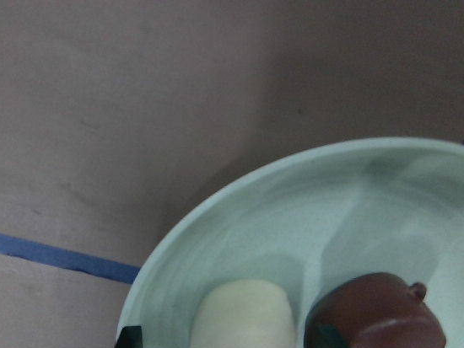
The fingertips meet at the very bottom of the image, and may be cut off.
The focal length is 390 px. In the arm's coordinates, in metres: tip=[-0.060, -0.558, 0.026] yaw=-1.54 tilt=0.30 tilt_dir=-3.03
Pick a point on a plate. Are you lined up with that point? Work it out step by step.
Plate: pixel (331, 214)
Spot straight below the gripper: (226, 343)
Error right in the picture ~ 0.045 m
Error up in the picture ~ 0.048 m
Picture right, in the arm's axes = (cos(yaw), sin(yaw)) = (cos(-1.54), sin(-1.54)) = (0.031, -1.000)
Picture up, in the arm's axes = (-sin(yaw), cos(yaw)) = (1.000, 0.031)
Move = error right * picture right + error up * picture up = 0.045 * (0.031, -1.000) + 0.048 * (1.000, 0.031) = (0.049, -0.044) m
Goal = tip + move = (-0.060, -0.558) + (0.049, -0.044) = (-0.011, -0.602) m
Length of the move = sqrt(0.049**2 + (-0.044)**2) = 0.066 m
Lined up (within 0.02 m)? 0.066 >= 0.02, so no
